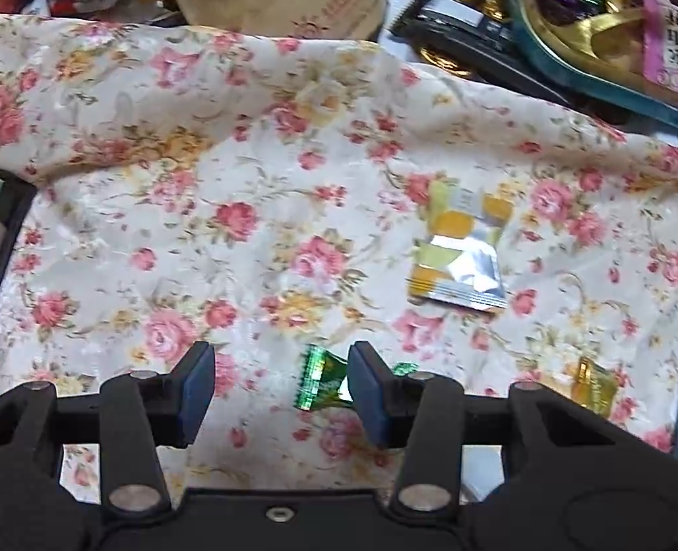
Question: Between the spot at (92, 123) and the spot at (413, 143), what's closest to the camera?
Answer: spot at (92, 123)

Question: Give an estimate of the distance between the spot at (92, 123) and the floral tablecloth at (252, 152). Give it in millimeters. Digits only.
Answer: 96

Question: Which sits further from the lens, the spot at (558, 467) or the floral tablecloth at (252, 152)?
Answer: floral tablecloth at (252, 152)

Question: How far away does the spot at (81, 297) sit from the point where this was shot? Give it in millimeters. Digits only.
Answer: 256

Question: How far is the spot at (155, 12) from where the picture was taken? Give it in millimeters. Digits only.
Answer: 275

